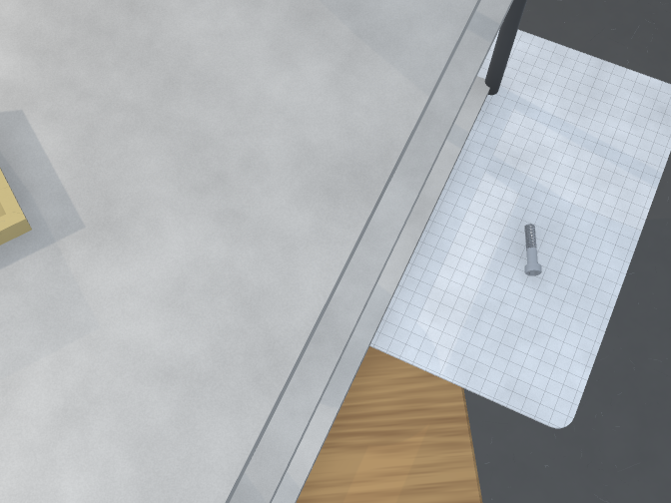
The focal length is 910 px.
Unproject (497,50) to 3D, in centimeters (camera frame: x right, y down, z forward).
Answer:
(12.6, -15.7, 71.8)

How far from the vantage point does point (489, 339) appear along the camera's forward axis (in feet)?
2.206

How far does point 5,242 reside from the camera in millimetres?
393

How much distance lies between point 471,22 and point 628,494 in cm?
97.2

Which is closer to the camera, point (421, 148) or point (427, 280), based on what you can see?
point (421, 148)

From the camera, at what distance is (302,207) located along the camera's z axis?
40.5 cm

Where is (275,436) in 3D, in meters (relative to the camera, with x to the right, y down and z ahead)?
(-0.033, 0.100, 0.493)

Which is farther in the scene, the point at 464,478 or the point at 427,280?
the point at 427,280

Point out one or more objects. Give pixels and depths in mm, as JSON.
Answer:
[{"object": "bolt", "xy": [531, 251], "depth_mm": 694}]

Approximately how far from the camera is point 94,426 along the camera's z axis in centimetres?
36.0

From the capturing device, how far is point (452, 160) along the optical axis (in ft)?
2.387

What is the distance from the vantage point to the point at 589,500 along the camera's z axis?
1.365 meters

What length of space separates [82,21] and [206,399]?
206mm

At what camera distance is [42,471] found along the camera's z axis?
0.351 metres

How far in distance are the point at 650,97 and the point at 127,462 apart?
1.901 ft

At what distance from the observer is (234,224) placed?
0.401m

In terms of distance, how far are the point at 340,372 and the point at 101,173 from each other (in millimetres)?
289
